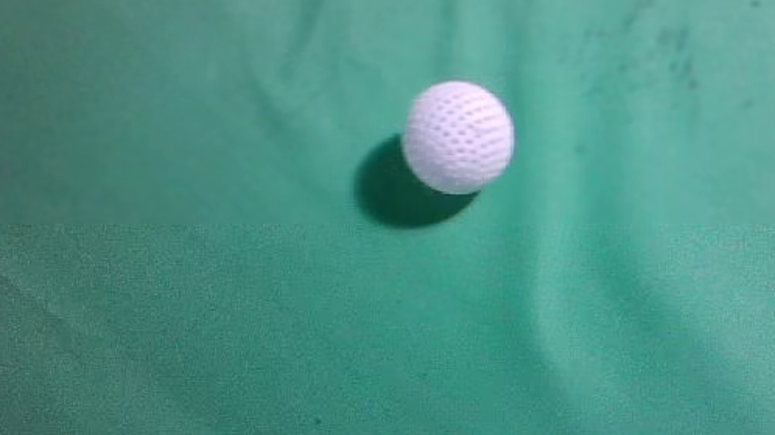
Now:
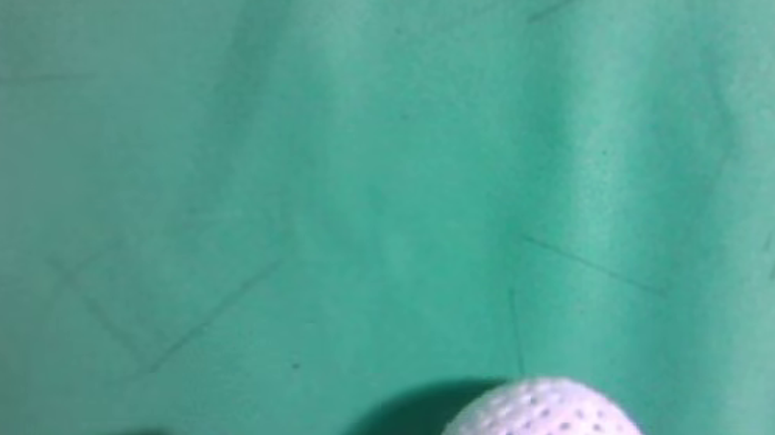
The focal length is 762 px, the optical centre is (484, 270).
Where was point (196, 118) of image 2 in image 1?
[272, 18]
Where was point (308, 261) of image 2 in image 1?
[327, 76]
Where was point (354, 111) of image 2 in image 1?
[348, 9]
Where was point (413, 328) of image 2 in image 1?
[381, 103]
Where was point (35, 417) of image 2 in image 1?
[185, 161]
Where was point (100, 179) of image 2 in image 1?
[224, 49]
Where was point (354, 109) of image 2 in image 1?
[348, 9]
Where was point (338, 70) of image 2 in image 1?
out of view
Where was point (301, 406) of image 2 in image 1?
[324, 143]
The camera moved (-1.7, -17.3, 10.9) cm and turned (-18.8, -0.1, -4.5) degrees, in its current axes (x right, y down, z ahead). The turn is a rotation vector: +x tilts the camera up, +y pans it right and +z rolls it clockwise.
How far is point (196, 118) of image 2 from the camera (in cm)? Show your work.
Same point in image 1: (272, 18)
Lens distortion: small
Without the rotation = (272, 18) rotated by (18.8, 0.1, 4.5) degrees = (268, -327)
Disparity in y = -327 - 118 = -445 px
Pixels from centre = -327 - 270 = -597 px
Depth = (focal length · move down - pixels from centre · move ahead) / disparity = (762 · (-17.3) - (-597) · 10.9) / (-445) = (-13182.6 - (-6507.3)) / (-445) = -6675.3 / (-445) = 15.0 cm
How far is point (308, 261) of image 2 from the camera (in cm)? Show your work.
Same point in image 1: (327, 76)
Lens distortion: small
Without the rotation = (327, 76) rotated by (18.8, 0.1, 4.5) degrees = (333, -241)
Disparity in y = -241 - 261 = -502 px
Pixels from centre = -241 - 270 = -511 px
Depth = (focal length · move down - pixels from centre · move ahead) / disparity = (762 · (-17.3) - (-511) · 10.9) / (-502) = (-13182.6 - (-5569.9)) / (-502) = -7612.7 / (-502) = 15.2 cm
